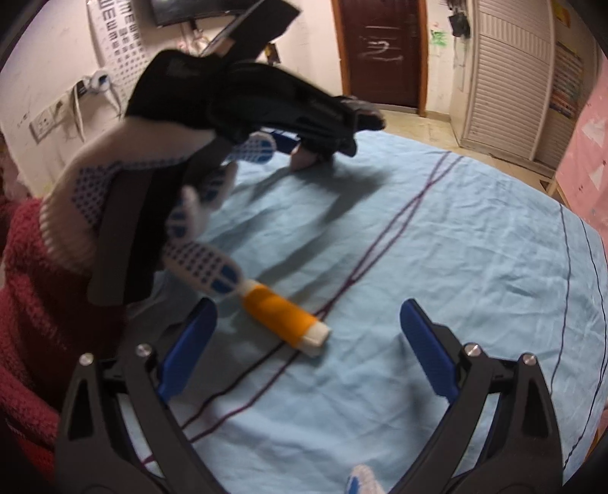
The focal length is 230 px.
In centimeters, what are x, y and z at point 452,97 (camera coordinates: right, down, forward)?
(142.8, -141.1, 166.2)

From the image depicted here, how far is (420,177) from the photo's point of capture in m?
0.200

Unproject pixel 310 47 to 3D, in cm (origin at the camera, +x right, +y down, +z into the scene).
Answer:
(2.8, -200.1, 182.4)

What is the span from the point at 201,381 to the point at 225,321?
4.2 cm

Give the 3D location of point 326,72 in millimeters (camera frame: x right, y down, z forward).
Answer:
(199, -1787, 2023)

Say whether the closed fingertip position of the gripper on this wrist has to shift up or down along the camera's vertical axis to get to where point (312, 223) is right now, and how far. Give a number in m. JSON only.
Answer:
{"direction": "up", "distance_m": 0.049}

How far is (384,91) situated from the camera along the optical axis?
203.8 cm

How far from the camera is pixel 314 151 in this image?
0.212 metres

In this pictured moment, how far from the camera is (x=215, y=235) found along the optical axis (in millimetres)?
185

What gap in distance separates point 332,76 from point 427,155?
246.9 cm

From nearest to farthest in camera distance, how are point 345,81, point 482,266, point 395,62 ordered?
1. point 482,266
2. point 395,62
3. point 345,81

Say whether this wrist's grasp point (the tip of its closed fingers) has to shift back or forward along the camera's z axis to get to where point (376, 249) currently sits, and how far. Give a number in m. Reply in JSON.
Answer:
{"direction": "forward", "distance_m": 0.027}

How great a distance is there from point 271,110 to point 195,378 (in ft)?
0.506

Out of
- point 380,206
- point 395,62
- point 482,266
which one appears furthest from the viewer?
point 395,62

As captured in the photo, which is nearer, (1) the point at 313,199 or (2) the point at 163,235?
(2) the point at 163,235

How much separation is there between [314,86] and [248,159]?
0.084m

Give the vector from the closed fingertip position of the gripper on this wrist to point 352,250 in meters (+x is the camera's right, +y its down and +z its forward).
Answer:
(0.029, -0.029, 0.030)

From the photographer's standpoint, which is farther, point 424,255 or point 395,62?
point 395,62

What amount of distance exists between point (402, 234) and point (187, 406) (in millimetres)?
185

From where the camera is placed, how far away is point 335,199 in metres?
0.195

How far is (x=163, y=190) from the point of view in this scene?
9.8 cm

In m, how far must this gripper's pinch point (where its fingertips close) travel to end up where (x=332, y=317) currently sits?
0.016

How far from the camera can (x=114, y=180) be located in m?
0.083

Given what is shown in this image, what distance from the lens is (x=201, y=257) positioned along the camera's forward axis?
109 millimetres

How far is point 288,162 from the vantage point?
242mm

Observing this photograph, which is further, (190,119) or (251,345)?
(251,345)

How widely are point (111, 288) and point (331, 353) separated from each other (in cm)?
12.3
